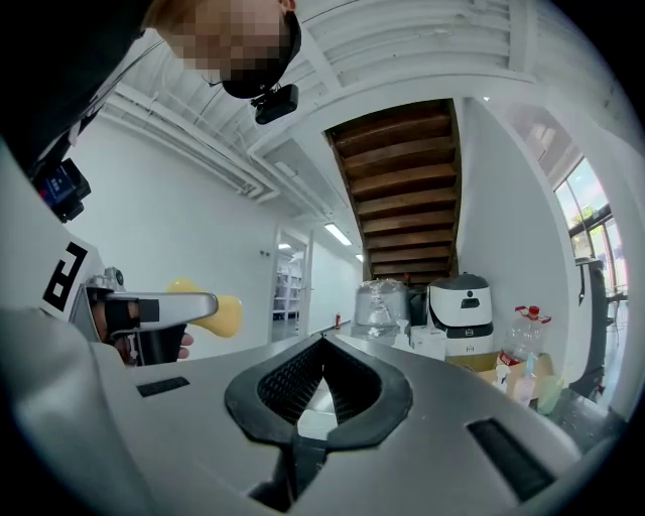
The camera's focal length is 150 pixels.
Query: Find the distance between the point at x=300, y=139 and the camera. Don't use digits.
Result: one hundred twenty-four centimetres
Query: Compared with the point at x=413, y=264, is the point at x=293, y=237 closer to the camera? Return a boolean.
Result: false
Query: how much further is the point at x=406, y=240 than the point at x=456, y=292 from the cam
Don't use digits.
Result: eighty-eight centimetres
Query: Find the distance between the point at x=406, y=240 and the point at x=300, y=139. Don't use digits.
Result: one hundred seventy-one centimetres
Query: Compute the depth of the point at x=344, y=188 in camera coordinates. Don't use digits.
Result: one hundred ninety-seven centimetres
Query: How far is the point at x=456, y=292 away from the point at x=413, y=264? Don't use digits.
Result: one hundred twenty centimetres
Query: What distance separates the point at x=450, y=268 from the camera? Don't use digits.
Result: one hundred eighty-seven centimetres
